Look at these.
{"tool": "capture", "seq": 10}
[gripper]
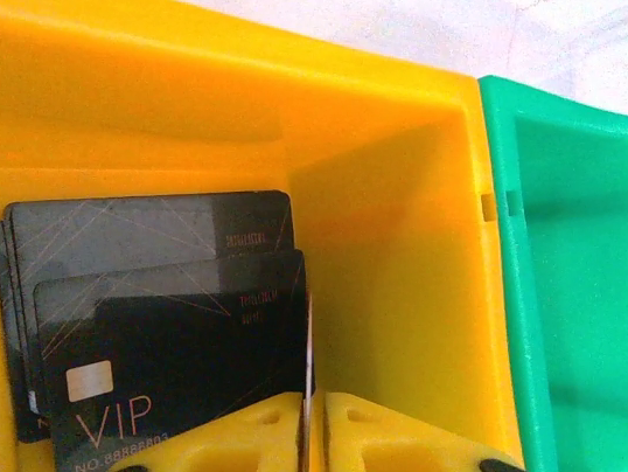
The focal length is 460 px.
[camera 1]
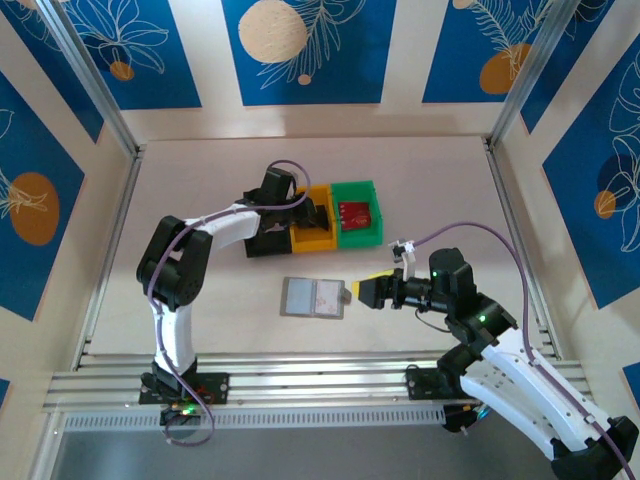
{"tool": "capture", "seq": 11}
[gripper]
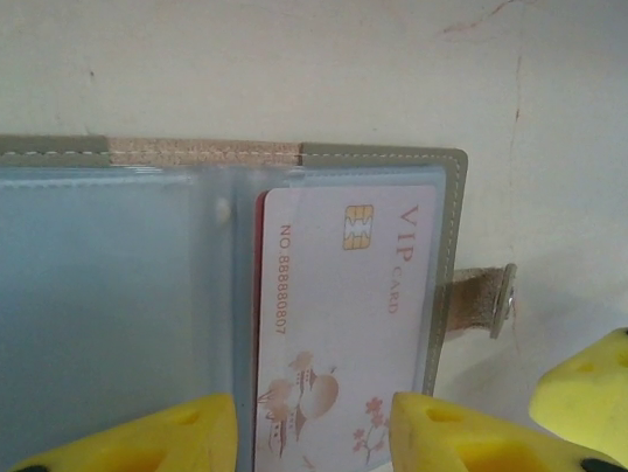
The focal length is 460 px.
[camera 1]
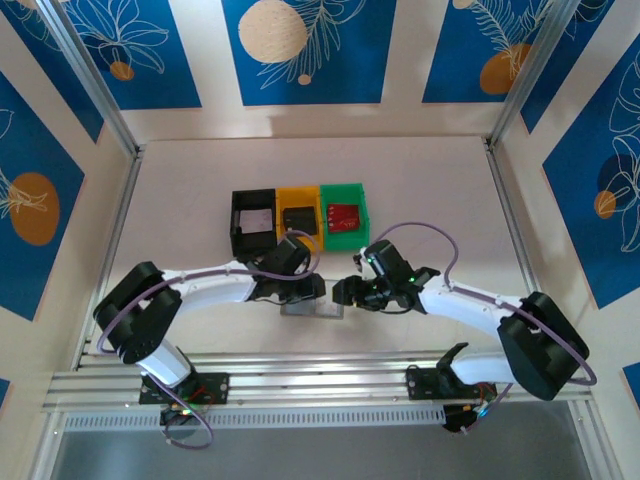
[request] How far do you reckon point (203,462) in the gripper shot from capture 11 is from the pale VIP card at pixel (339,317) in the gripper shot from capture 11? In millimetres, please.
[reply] ~59 millimeters.
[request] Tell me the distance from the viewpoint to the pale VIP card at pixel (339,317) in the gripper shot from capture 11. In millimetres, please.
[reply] ~121 millimeters.
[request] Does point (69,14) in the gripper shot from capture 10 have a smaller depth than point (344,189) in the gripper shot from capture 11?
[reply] Yes.
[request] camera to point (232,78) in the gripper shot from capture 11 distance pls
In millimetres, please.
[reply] ~100 millimeters.
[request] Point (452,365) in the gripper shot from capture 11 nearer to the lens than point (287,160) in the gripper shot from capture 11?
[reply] No.
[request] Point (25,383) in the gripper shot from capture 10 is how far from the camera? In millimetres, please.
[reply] ~108 millimeters.
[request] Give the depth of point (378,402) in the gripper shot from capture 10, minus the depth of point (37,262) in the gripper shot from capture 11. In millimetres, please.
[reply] 54 millimeters.
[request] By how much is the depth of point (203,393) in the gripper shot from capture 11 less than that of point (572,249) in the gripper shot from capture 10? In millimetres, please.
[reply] 88 millimeters.
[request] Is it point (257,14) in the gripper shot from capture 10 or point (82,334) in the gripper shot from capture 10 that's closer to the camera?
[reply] Point (82,334) in the gripper shot from capture 10.
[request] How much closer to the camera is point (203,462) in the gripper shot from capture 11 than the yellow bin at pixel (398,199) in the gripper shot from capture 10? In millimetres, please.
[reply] 58 millimeters.
